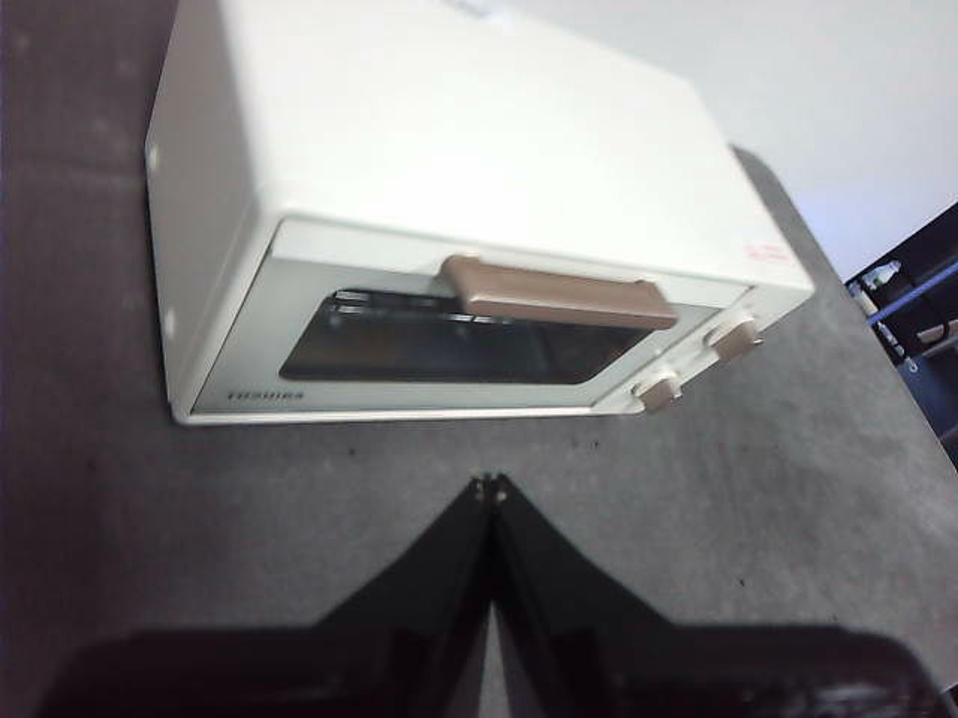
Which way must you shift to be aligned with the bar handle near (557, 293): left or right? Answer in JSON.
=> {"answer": "right"}
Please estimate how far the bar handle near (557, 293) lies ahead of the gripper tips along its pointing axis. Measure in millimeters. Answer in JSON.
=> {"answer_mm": 196}
